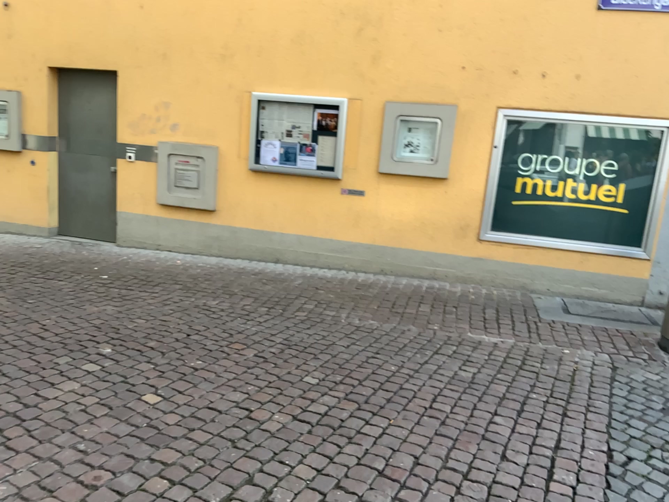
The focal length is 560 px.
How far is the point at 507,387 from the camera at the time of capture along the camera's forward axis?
324cm

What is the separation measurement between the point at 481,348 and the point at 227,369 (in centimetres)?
176

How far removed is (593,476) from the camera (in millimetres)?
2383

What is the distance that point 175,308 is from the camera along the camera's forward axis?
4363 mm

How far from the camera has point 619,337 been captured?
4305mm

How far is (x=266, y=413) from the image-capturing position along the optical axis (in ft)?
9.08

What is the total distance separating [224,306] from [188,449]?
2.17 m

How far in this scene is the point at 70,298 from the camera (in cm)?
442

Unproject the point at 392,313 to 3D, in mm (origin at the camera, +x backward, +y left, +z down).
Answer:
(-4547, -514, 510)

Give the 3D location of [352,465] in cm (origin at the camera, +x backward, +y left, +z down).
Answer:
(-234, -10, 90)

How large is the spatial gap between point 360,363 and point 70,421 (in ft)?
5.44

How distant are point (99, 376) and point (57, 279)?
2313 millimetres

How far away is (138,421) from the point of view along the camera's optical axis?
2609 mm

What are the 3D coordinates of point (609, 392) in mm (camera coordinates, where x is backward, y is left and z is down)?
(-3246, -1631, 821)

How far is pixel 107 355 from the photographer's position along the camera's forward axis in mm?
3326

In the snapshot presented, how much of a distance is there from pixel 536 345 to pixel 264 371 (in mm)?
1994

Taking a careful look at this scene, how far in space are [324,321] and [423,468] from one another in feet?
6.50

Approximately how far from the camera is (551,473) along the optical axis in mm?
2379
